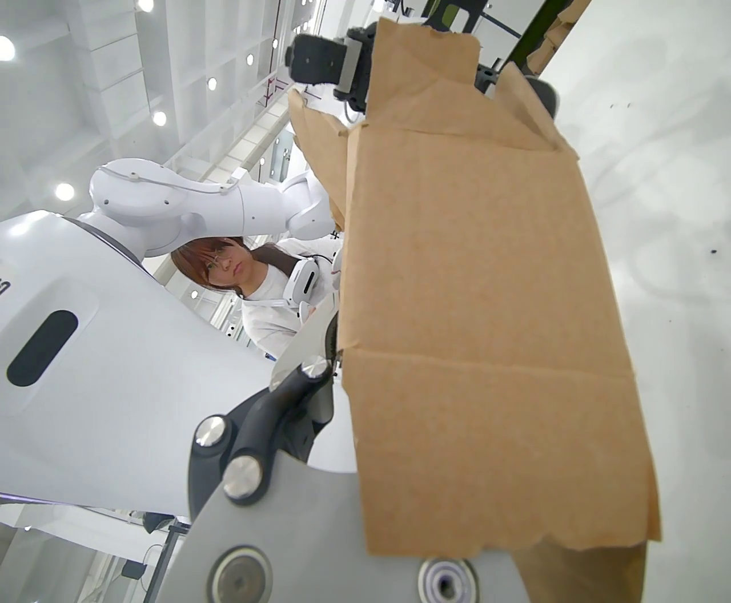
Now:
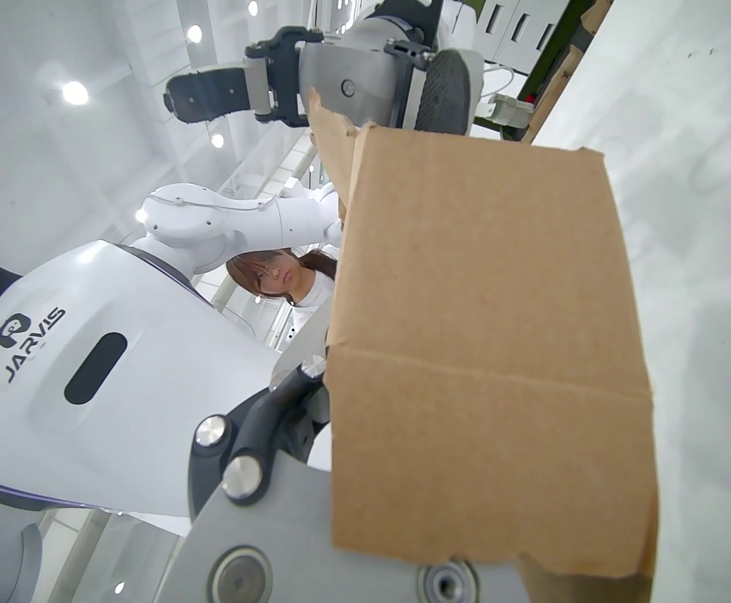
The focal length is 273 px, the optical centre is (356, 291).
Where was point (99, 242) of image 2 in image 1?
[41, 212]
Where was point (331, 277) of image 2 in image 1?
[284, 272]
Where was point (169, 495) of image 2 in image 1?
[121, 487]
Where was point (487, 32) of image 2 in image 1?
hidden
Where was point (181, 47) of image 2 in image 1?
[129, 13]
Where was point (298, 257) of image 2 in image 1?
[250, 249]
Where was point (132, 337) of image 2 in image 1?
[84, 317]
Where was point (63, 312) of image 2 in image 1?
[7, 284]
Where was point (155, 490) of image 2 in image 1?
[105, 481]
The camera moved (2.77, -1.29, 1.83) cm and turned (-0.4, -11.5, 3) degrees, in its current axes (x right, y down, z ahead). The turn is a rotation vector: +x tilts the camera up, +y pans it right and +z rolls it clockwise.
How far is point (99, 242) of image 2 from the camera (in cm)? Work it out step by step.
Same point in image 1: (41, 212)
Lens distortion: too large to triangulate
Estimated depth ≈ 32.3 cm
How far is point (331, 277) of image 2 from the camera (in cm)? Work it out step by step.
Same point in image 1: (284, 272)
Lens distortion: small
Without the rotation = (284, 272) rotated by (0.4, 11.5, -3) degrees = (339, 273)
Parallax in x = 339 - 331 = 8 px, too small to triangulate
Estimated depth ≈ 86.2 cm
